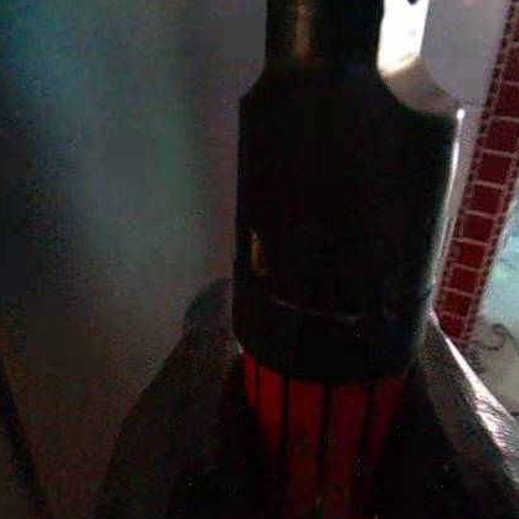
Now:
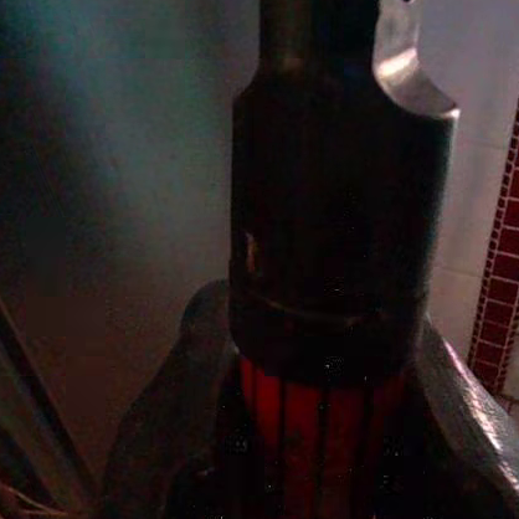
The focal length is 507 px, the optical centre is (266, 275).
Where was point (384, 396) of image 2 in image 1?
on the gripper
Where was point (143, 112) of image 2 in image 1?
[146, 197]
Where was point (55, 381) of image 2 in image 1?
[38, 436]
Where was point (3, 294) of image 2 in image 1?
[7, 355]
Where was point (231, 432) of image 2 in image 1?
on the gripper
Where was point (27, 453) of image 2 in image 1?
out of view
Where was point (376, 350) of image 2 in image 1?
on the gripper
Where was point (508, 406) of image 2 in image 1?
hidden
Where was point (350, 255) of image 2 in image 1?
on the gripper
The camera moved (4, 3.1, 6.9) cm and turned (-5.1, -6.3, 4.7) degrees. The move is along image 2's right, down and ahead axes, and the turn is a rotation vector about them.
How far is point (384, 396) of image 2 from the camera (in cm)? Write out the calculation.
Match in image 1: it moves with the camera, so can't triangulate
Estimated depth ≈ 6.2 cm
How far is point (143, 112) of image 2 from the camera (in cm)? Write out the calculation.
Match in image 1: (146, 197)
Lens distortion: small
Corrected for the turn = (146, 197) rotated by (5.1, 6.3, -4.7) degrees = (194, 160)
Shift in x = 194 − 143 = 51 px
Pixels from centre = 194 − 266 = -72 px
Depth = (focal length × move right − pixels from centre × move ahead) / shift = (507 × 4 − (-72) × 6.9) / 51 = (2028 − (-496.8)) / 51 = 2524.8 / 51 = 49.5 cm
